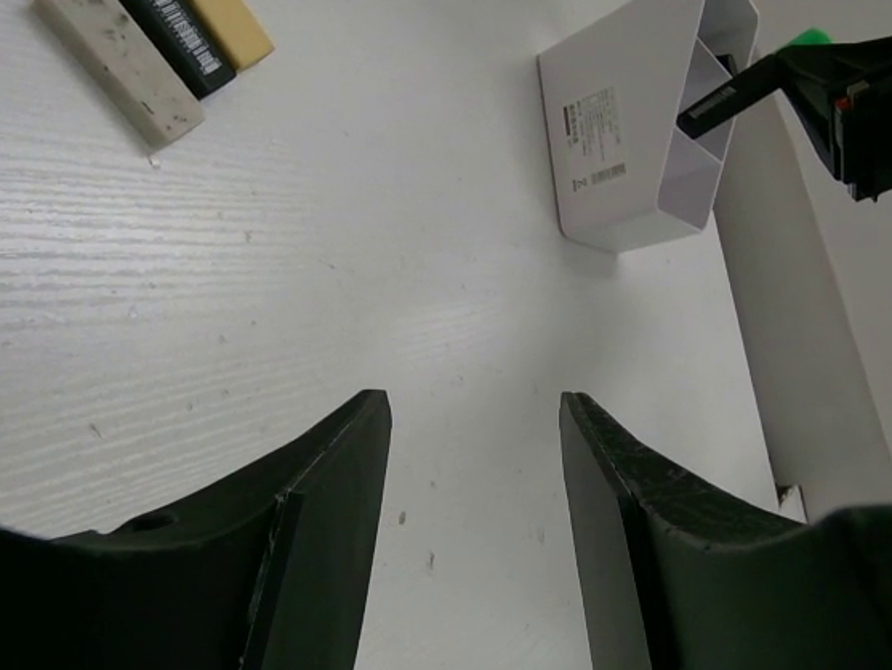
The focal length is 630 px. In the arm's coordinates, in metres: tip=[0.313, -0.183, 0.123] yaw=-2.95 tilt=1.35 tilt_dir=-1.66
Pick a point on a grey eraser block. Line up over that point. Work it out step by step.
Grey eraser block: at (79, 8)
Spot straight below the gripper: (224, 451)
Gap right in the picture ~ -0.076 m
Gap up in the picture ~ 0.130 m
Picture right, in the arm's axes = (cos(yaw), sin(yaw)) = (cos(-2.95), sin(-2.95)) = (-0.982, -0.190)
Picture up, in the arm's axes = (-sin(yaw), cos(yaw)) = (0.190, -0.982)
Move = gap right * picture right + gap up * picture up = -0.076 * (-0.982, -0.190) + 0.130 * (0.190, -0.982) = (0.099, -0.113) m
Target = tip + move = (0.313, -0.183) + (0.099, -0.113) = (0.412, -0.296) m
Length of the move = sqrt(0.099**2 + (-0.113)**2) = 0.150 m
Lined up to begin with (within 0.02 m)? 0.150 >= 0.02, so no
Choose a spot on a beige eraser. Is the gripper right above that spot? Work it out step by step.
Beige eraser: at (239, 32)
Spot straight below the gripper: (224, 451)
Gap right in the picture ~ -0.026 m (measured parallel to the ground, though from here the point appears right of the landing spot)
Gap up in the picture ~ 0.157 m
Picture right, in the arm's axes = (cos(yaw), sin(yaw)) = (cos(-2.95), sin(-2.95)) = (-0.982, -0.190)
Picture up, in the arm's axes = (-sin(yaw), cos(yaw)) = (0.190, -0.982)
Move = gap right * picture right + gap up * picture up = -0.026 * (-0.982, -0.190) + 0.157 * (0.190, -0.982) = (0.055, -0.149) m
Target = tip + move = (0.313, -0.183) + (0.055, -0.149) = (0.368, -0.332) m
Length of the move = sqrt(0.055**2 + (-0.149)**2) = 0.159 m
Lined up (within 0.02 m)? 0.159 >= 0.02, so no
